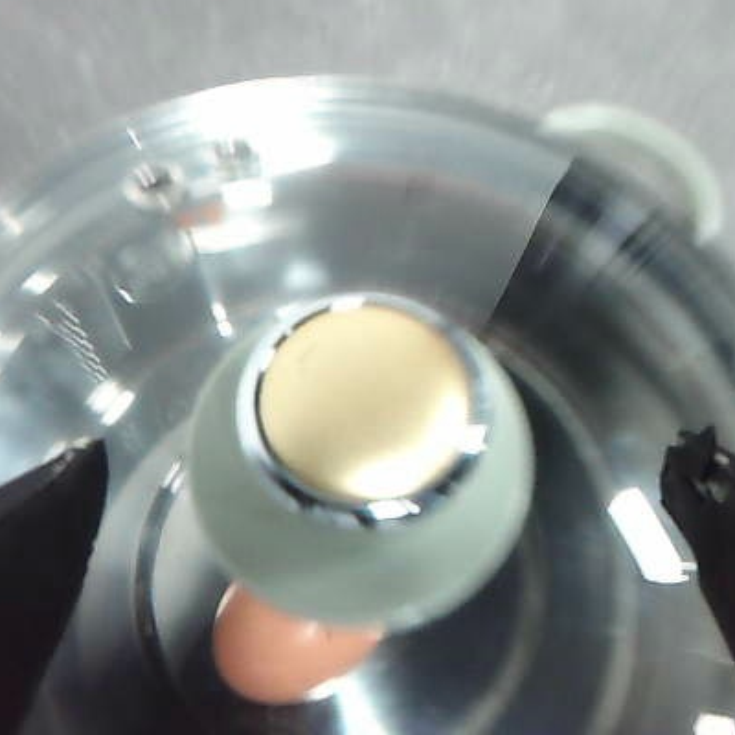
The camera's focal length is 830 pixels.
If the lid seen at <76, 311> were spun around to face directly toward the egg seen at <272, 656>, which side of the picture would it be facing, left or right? right
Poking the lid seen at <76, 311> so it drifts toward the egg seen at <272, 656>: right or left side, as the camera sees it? left
